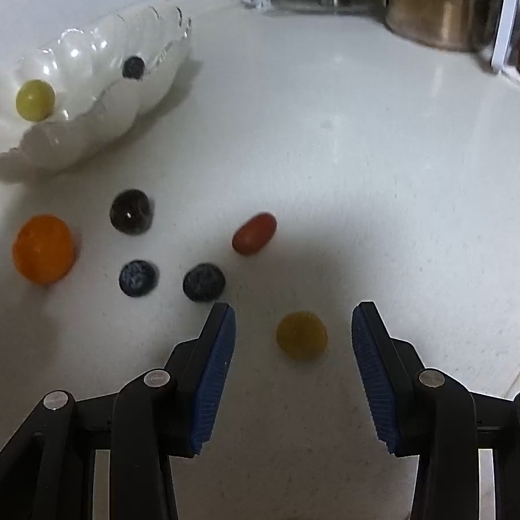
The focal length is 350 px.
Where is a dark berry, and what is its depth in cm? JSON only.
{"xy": [203, 283], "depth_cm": 17.2}
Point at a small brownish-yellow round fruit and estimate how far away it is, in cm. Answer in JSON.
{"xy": [35, 100], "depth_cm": 29.1}
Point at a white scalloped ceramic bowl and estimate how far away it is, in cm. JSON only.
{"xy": [98, 102], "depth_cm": 20.6}
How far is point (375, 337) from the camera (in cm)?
9.8
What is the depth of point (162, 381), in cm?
7.3
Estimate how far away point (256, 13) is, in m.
0.491
